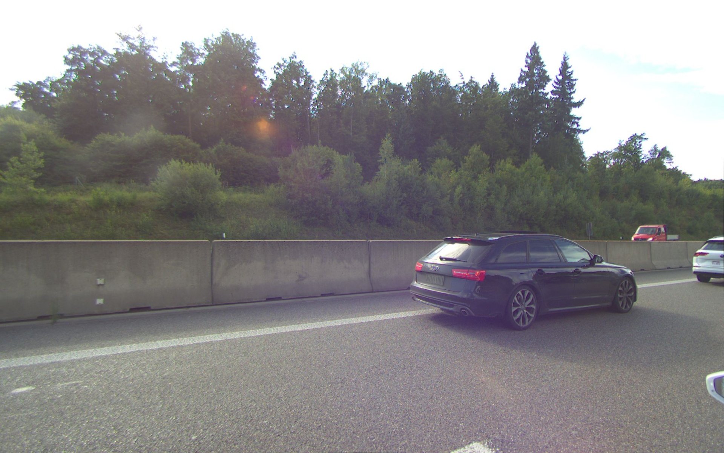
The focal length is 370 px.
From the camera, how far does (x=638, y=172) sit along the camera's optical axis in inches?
3071

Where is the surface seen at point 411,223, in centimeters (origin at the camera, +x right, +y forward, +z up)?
(463, 3637, 52)

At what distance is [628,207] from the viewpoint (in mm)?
62457

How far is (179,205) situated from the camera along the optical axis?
85.3ft

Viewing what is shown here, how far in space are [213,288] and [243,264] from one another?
2.30 ft

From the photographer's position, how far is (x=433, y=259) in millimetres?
5733

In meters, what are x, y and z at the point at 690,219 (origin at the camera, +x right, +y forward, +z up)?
(61.83, 70.40, 1.71)

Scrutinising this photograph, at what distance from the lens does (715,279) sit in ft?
38.5

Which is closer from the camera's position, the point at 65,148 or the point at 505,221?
the point at 65,148

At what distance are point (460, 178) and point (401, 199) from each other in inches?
343

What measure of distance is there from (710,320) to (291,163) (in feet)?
99.5

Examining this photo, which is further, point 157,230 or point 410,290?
point 157,230

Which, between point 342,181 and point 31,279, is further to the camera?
point 342,181

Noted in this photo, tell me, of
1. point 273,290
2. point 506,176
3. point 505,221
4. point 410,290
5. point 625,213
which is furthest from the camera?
point 625,213

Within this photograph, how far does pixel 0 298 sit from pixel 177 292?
2.38 metres

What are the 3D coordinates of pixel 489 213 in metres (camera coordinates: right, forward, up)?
(15.39, 45.88, 1.90)

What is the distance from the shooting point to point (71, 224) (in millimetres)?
22860

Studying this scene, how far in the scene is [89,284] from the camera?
6157 mm

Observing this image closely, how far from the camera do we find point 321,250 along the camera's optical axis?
27.1 ft

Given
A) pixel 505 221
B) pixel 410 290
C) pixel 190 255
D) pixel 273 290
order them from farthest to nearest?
1. pixel 505 221
2. pixel 273 290
3. pixel 190 255
4. pixel 410 290

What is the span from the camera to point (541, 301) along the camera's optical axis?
19.2 ft

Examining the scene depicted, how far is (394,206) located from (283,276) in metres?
29.3

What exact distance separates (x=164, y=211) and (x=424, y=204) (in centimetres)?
2330
